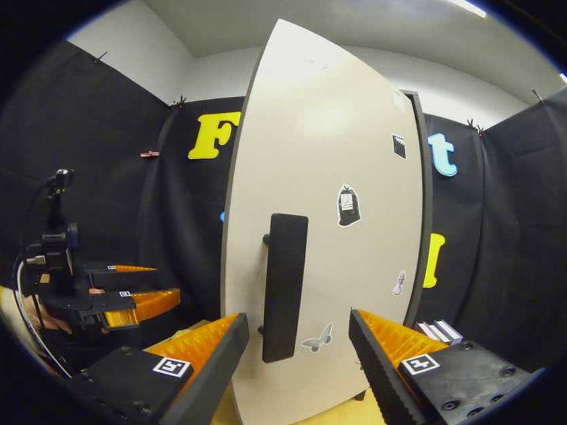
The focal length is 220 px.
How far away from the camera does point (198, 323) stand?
83.4 cm

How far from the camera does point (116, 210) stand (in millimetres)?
815

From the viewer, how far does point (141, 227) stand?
94.2 cm

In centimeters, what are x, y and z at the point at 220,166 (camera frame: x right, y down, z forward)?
(-29.9, -25.1, 97.6)

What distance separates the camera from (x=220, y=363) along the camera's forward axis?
0.084m

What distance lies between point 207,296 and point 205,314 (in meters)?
0.111

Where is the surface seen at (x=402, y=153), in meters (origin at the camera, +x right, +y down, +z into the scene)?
(0.198, -0.113, 0.310)

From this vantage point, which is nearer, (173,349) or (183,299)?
(173,349)

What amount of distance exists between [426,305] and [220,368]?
3.628 feet

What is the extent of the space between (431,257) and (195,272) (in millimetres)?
1105

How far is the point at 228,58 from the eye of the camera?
1315 mm

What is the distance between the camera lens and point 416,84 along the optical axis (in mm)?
1059

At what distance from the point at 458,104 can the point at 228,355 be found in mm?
1782

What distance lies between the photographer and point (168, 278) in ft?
3.024

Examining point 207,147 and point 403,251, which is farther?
point 207,147

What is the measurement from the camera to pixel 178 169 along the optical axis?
101.0 cm

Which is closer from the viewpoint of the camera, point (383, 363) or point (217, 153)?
point (383, 363)

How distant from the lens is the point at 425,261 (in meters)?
0.331

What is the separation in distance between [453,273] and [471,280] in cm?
15.5

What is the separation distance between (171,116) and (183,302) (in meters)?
1.210

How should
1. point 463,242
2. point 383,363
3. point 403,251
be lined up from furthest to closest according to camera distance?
point 463,242 > point 403,251 > point 383,363

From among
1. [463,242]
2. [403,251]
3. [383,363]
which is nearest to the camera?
[383,363]

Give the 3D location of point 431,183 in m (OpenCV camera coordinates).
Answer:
(0.284, -0.066, 0.344)
